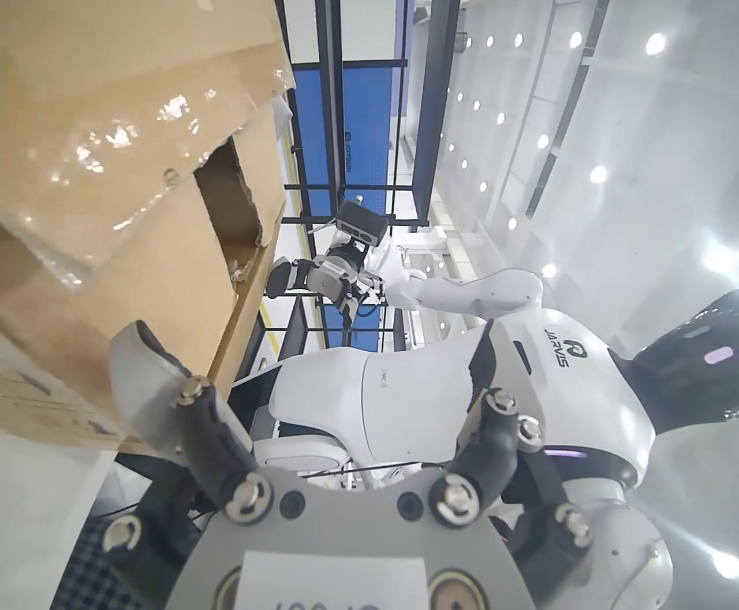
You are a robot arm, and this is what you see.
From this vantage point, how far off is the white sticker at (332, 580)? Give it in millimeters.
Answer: 45 mm
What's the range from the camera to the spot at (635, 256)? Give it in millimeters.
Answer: 3198 mm
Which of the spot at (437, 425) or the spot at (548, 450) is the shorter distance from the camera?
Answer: the spot at (548, 450)
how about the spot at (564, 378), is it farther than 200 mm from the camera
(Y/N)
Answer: Y
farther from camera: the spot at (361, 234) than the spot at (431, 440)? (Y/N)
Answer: N
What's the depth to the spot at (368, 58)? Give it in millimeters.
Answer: 2294 mm
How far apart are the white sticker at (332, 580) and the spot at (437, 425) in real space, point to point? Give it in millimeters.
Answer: 457 mm
